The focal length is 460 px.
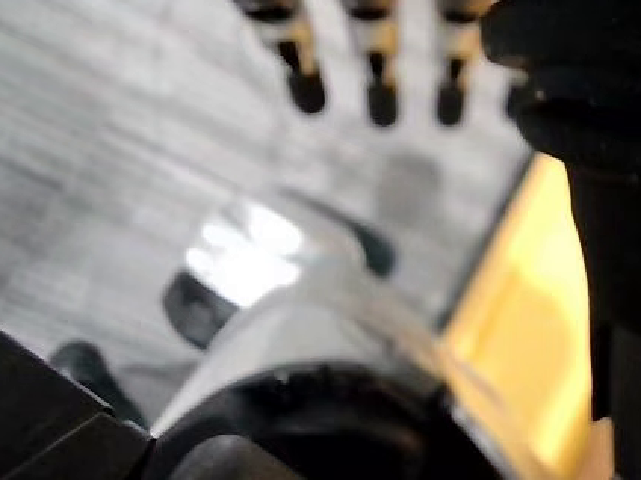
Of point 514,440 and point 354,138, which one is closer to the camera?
point 514,440

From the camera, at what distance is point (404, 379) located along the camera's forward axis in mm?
125

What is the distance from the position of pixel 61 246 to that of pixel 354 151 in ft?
1.214

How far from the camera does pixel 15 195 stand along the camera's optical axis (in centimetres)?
59.6

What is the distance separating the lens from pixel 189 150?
23.50 inches

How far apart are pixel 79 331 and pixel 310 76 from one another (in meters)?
0.557

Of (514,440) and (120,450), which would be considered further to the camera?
(514,440)

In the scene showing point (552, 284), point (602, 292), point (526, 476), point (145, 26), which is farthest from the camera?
point (145, 26)

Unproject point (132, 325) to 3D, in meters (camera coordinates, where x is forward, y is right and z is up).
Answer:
(0.622, -0.227, -0.104)

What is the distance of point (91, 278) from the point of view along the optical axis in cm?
61.3

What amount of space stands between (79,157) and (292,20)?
0.533 m

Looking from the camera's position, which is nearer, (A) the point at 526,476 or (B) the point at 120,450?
(B) the point at 120,450

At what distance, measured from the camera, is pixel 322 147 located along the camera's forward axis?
60.4 cm

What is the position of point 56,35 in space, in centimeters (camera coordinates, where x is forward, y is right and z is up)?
(57.5, -30.0, 23.8)

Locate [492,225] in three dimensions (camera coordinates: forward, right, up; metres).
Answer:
(0.633, 0.249, 0.020)

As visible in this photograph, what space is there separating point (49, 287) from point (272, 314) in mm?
550

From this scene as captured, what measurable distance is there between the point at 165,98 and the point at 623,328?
0.605 m

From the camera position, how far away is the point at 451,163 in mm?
618

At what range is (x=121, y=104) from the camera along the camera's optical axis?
23.12 inches

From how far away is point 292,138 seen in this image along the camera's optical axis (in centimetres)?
60.1

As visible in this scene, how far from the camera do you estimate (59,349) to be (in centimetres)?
62.3

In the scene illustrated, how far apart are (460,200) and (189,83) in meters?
0.383

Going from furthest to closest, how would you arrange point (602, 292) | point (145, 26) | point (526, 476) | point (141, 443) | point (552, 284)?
point (145, 26), point (552, 284), point (526, 476), point (141, 443), point (602, 292)
